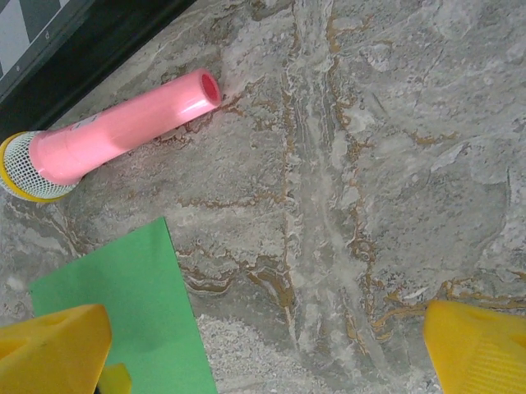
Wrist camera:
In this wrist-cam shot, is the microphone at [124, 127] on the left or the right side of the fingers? The microphone at [124, 127] is positioned to the gripper's left.
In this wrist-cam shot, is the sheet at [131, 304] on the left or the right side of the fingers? The sheet at [131, 304] is positioned to the gripper's left.
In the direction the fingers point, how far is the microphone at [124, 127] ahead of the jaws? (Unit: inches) Looking down the gripper's axis, the fingertips are behind the microphone at [124, 127] by 4.5 inches.
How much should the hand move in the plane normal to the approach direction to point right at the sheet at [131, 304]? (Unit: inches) To line the gripper up with the sheet at [131, 304] in its own frame, it should move 3.7 inches to the left and 3.7 inches down.
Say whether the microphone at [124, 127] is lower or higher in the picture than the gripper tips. In the picture, the microphone at [124, 127] appears higher than the gripper tips.
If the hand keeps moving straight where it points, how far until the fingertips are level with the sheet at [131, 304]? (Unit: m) To be level with the sheet at [131, 304], the gripper must still advance 0.105 metres.
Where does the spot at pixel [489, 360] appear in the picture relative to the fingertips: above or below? In the picture, the spot at pixel [489, 360] is below the fingertips.
